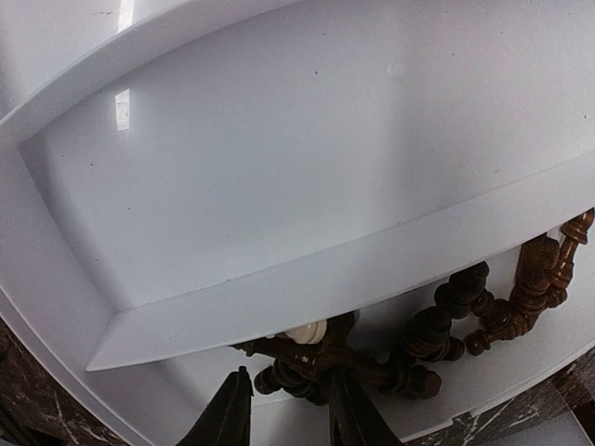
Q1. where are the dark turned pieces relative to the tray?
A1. They're lying in one of the tray's compartments.

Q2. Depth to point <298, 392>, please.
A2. Approximately 11.4 centimetres.

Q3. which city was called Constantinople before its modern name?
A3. Istanbul

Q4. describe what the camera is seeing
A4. A gripper's dark fingertips reach toward a white divided tray with glossy dark brown turned pieces, possibly chess pieces, in one of its sections.

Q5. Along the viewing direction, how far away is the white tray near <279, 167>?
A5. 9.6 centimetres or so.

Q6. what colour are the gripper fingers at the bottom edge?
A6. They're black.

